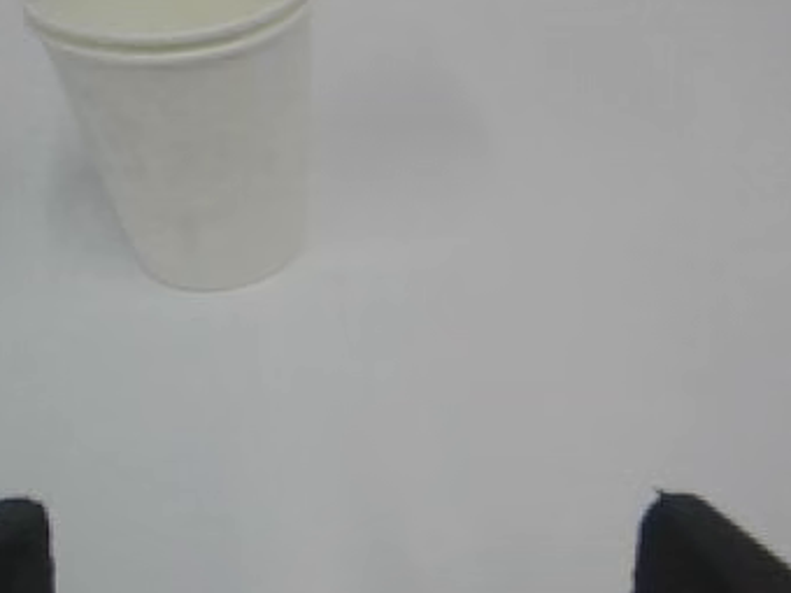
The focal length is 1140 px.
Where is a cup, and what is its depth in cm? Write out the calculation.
Pixel: (175, 103)
Endpoints: (68, 101), (310, 101)
Size in the image = 310 − 68 = 242 px
Real size ≈ 6.3 cm
Depth = focal length × real size / size in the image = 1140 × 6.3 / 242 = 29.7 cm
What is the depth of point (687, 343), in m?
0.29
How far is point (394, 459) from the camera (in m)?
0.27
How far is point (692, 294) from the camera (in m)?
0.30
